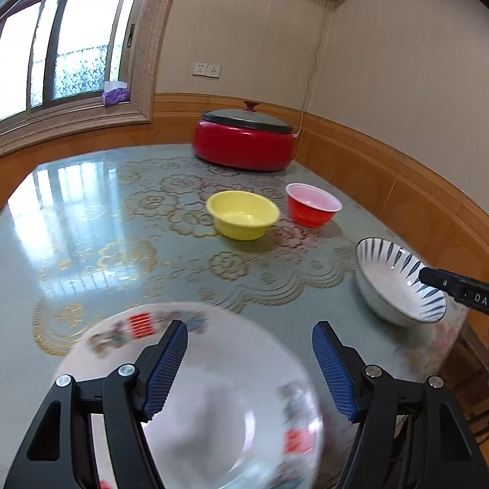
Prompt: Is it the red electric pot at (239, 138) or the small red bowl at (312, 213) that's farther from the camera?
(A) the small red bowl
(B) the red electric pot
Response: B

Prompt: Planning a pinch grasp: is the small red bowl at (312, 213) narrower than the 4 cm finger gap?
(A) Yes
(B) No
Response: B

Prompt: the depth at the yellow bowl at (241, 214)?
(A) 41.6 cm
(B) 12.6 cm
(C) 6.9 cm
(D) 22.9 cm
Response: A

